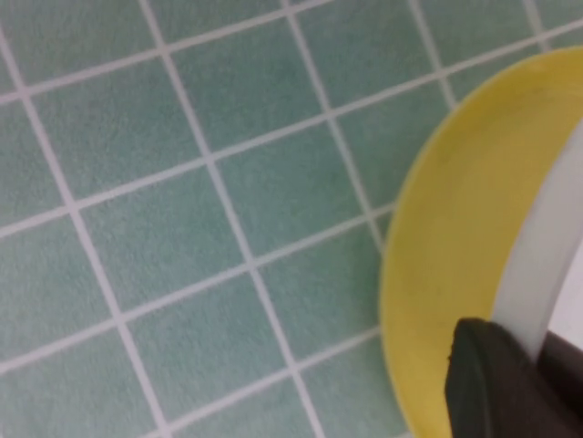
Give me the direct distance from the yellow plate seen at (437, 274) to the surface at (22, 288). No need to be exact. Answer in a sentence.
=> The distance is about 7 in.
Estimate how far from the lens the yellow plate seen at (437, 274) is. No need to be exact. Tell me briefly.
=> Approximately 9 in.
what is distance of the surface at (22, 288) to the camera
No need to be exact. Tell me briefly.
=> Approximately 8 in.
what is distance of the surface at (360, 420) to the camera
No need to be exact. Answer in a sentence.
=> That's 9 in.
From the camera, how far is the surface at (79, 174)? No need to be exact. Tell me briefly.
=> Roughly 9 in from the viewpoint.
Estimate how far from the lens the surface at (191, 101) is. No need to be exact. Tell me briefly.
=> Around 9 in.
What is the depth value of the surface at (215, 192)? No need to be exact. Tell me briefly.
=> About 9 in from the camera.
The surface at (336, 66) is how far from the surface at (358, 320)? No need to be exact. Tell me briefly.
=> Close to 4 in.
